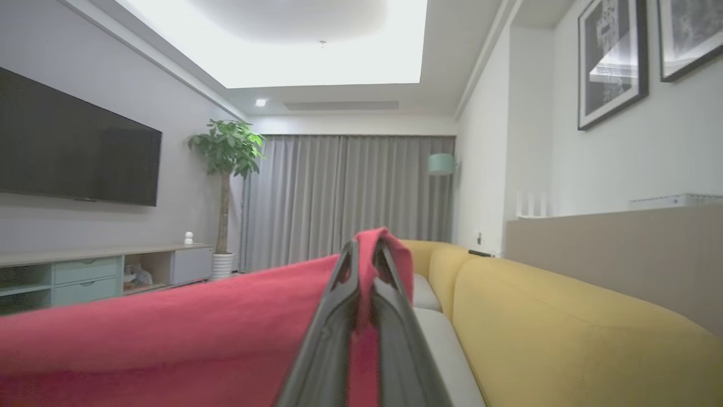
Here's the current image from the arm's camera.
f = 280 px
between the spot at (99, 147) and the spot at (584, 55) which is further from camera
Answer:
the spot at (99, 147)
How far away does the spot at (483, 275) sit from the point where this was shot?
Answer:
113 centimetres
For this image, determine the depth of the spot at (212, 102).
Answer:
333 centimetres
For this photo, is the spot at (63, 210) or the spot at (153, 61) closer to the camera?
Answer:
the spot at (63, 210)
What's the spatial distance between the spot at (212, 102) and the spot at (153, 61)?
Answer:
83 centimetres
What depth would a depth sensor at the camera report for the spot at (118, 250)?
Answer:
205 centimetres
